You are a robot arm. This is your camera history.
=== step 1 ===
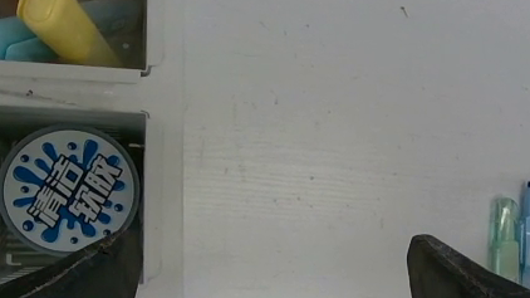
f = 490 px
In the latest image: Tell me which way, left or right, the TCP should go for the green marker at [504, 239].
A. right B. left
A

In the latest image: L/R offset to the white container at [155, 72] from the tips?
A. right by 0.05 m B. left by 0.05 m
B

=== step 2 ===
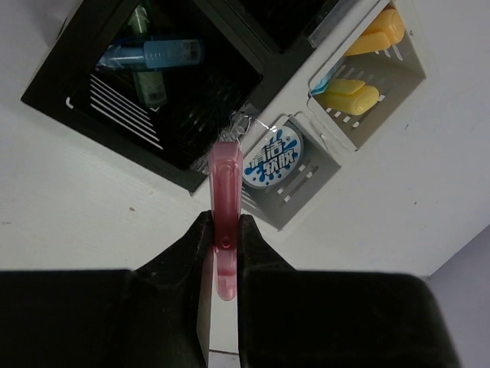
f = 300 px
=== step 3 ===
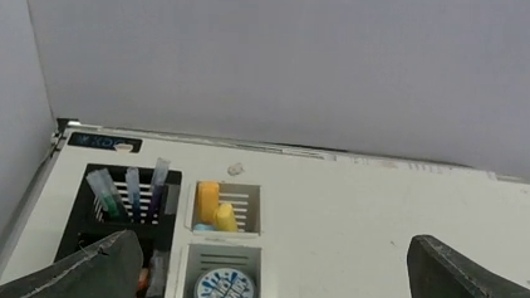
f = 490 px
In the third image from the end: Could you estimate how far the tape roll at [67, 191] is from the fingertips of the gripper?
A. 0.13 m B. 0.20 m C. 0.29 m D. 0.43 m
A

